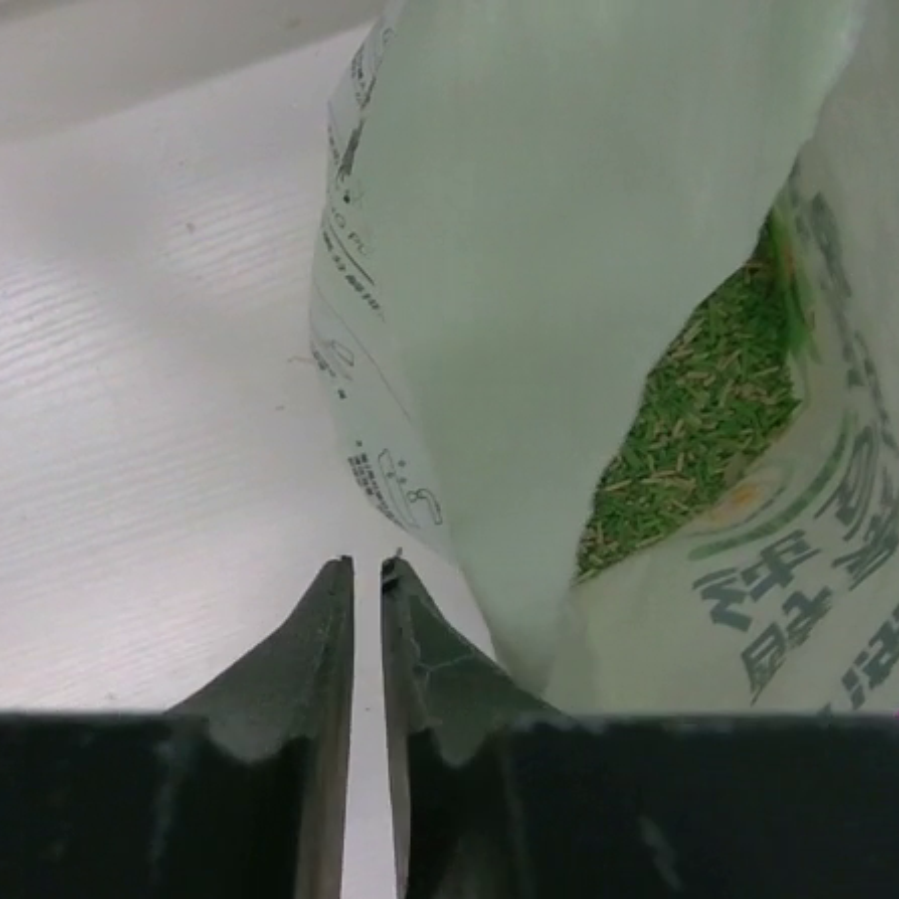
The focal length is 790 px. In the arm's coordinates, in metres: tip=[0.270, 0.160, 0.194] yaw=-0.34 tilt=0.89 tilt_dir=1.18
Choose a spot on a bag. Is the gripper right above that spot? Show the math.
Bag: pixel (554, 169)
Spot straight below the gripper: (345, 523)
Error right in the image ≈ 0.020 m
Error up in the image ≈ 0.057 m
Image right, in the arm's axes = (cos(yaw), sin(yaw)) = (cos(-0.34), sin(-0.34)) = (0.943, -0.333)
Image up, in the arm's axes = (-sin(yaw), cos(yaw)) = (0.333, 0.943)
Move = error right × image right + error up × image up = 0.020 × (0.943, -0.333) + 0.057 × (0.333, 0.943) = (0.038, 0.047) m
Goal = tip + move = (0.270, 0.160) + (0.038, 0.047) = (0.308, 0.207) m
Length of the move = √(0.038² + 0.047²) = 0.060 m
Lined up (within 0.02 m)? 0.060 ≥ 0.02, so no
